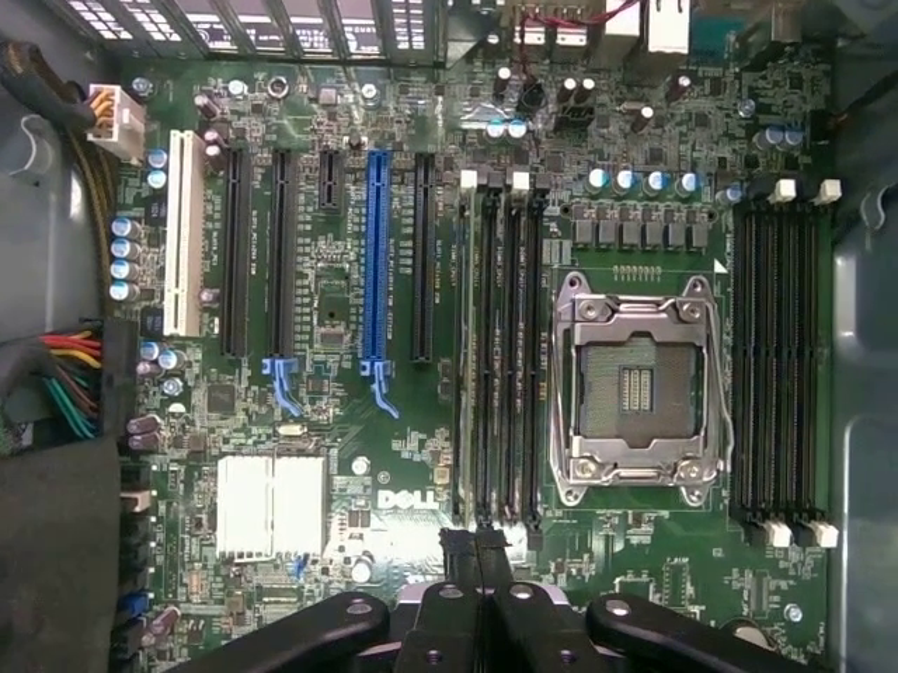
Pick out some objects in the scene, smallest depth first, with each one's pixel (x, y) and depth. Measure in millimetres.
1. multicolored wire bundle: [75, 387]; 207 mm
2. white power connector: [125, 138]; 226 mm
3. silver heatsink: [267, 508]; 233 mm
4. green motherboard: [341, 313]; 244 mm

